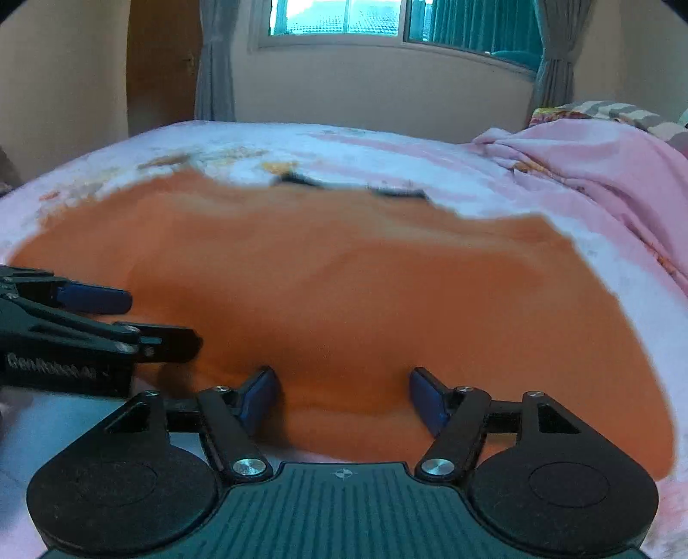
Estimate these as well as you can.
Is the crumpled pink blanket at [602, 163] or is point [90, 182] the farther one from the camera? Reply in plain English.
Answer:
That's point [90, 182].
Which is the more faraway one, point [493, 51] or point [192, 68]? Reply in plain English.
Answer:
I think point [192, 68].
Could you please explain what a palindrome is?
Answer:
A palindrome is a word or phrase that reads the same forwards and backwards, such as "level".
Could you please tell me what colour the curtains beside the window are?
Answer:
The curtains beside the window are grey.
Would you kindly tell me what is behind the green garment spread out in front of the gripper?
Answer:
The garment is actually orange, not green.
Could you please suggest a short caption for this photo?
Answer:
Robot gripper facing a garment on a bed
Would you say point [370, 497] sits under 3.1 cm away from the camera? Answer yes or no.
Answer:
no
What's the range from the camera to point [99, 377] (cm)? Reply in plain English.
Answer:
About 10.0 cm from the camera.
